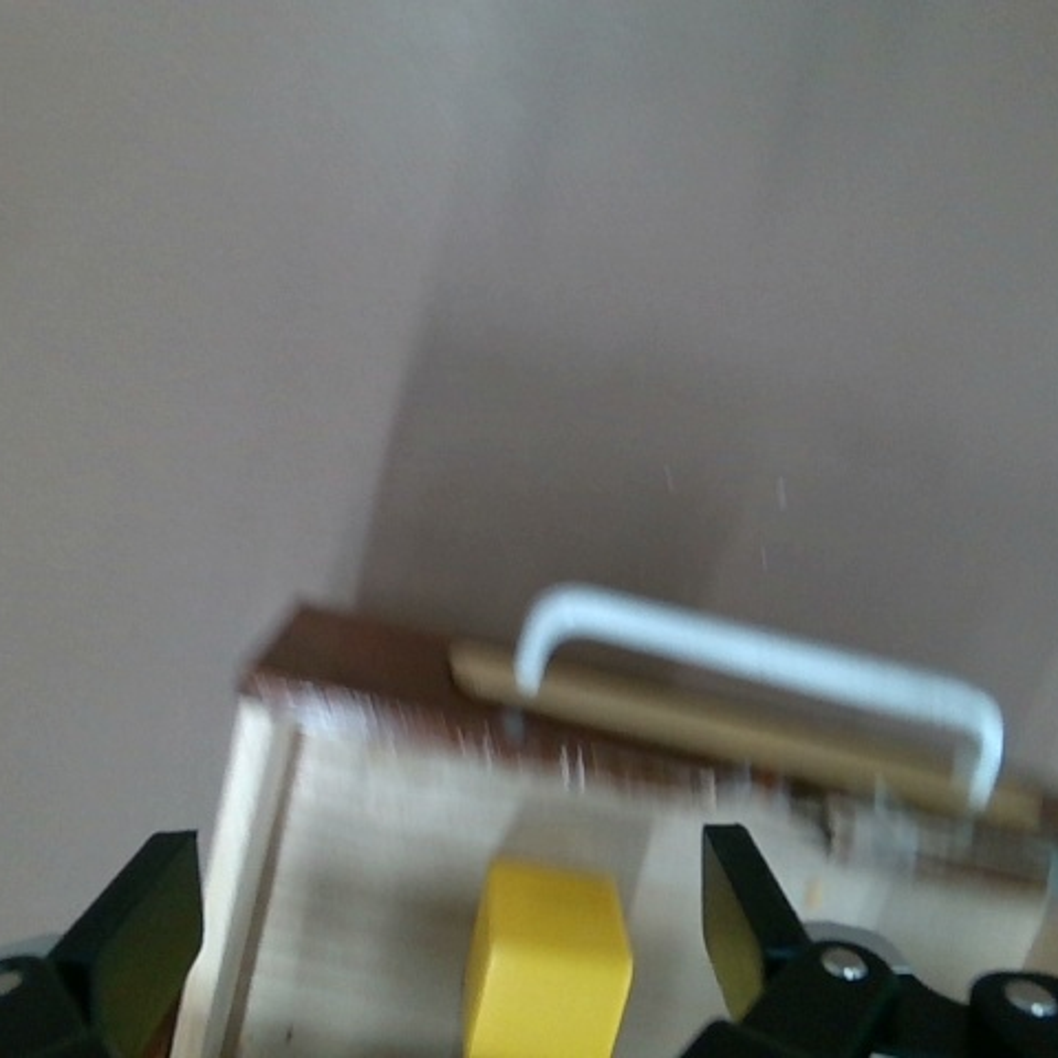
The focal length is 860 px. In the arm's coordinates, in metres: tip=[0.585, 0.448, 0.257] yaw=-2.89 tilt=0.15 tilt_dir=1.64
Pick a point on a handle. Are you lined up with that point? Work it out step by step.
Handle: at (571, 611)
Going straight down, the gripper lands at: (497, 515)
Gap right in the picture ~ 0.029 m
Gap up in the picture ~ 0.000 m
Picture right, in the arm's axes = (cos(yaw), sin(yaw)) = (cos(-2.89), sin(-2.89)) = (-0.969, -0.249)
Picture up, in the arm's axes = (-sin(yaw), cos(yaw)) = (0.249, -0.969)
Move = gap right * picture right + gap up * picture up = 0.029 * (-0.969, -0.249) + 0.000 * (0.249, -0.969) = (-0.028, -0.007) m
New position = tip + move = (0.585, 0.448) + (-0.028, -0.007) = (0.557, 0.441) m
Distance to move = sqrt((-0.028)**2 + (-0.007)**2) = 0.029 m
Lined up (within 0.02 m)? 0.029 >= 0.02, so no
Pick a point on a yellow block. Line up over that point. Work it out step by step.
Yellow block: at (552, 953)
Going straight down, the gripper lands at: (497, 515)
Gap right in the picture ~ 0.023 m
Gap up in the picture ~ -0.113 m
Picture right, in the arm's axes = (cos(yaw), sin(yaw)) = (cos(-2.89), sin(-2.89)) = (-0.969, -0.249)
Picture up, in the arm's axes = (-sin(yaw), cos(yaw)) = (0.249, -0.969)
Move = gap right * picture right + gap up * picture up = 0.023 * (-0.969, -0.249) + (-0.113) * (0.249, -0.969) = (-0.050, 0.104) m
New position = tip + move = (0.585, 0.448) + (-0.050, 0.104) = (0.535, 0.552) m
Distance to move = sqrt((-0.050)**2 + 0.104**2) = 0.115 m
Already lined up (within 0.02 m)? 0.115 >= 0.02, so no
